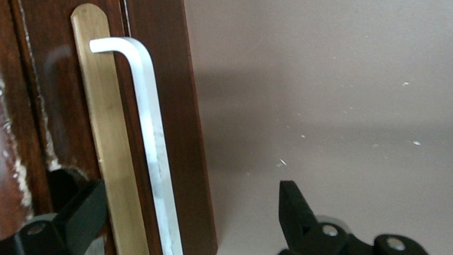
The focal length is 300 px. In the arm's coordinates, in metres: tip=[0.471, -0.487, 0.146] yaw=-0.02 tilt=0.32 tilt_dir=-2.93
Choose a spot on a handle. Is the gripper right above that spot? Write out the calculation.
Handle: pixel (148, 142)
Spot straight below the gripper: (247, 119)
Error right in the image ~ -0.027 m
Error up in the image ~ 0.028 m (measured parallel to the ground, though from here the point appears below the landing spot)
Image right, in the arm's axes = (cos(yaw), sin(yaw)) = (cos(-0.02), sin(-0.02)) = (1.000, -0.020)
Image up, in the arm's axes = (-sin(yaw), cos(yaw)) = (0.020, 1.000)
Move = error right * image right + error up * image up = -0.027 * (1.000, -0.020) + 0.028 * (0.020, 1.000) = (-0.026, 0.029) m
Target = tip + move = (0.471, -0.487) + (-0.026, 0.029) = (0.445, -0.458) m
Length of the move = sqrt((-0.026)**2 + 0.029**2) = 0.039 m
Lined up (within 0.02 m)? 0.039 >= 0.02, so no
